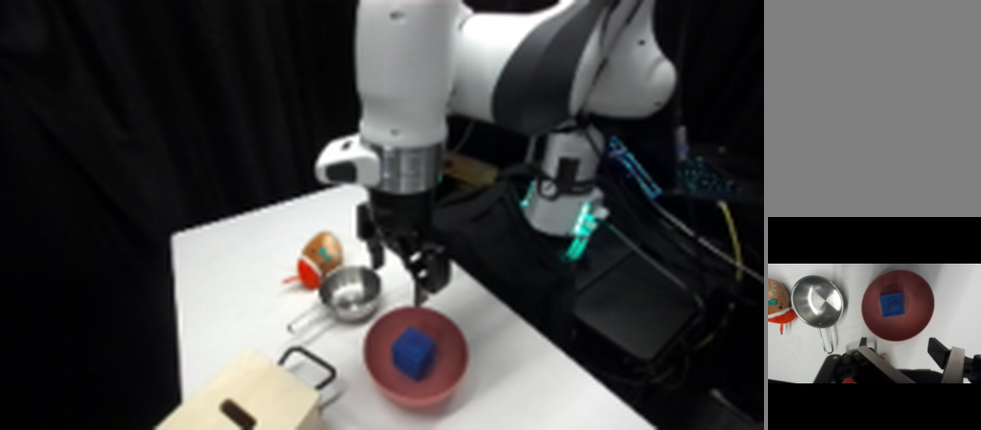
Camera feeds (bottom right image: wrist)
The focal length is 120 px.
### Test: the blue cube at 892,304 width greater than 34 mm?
Yes.

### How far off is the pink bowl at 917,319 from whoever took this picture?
About 314 mm from the camera.

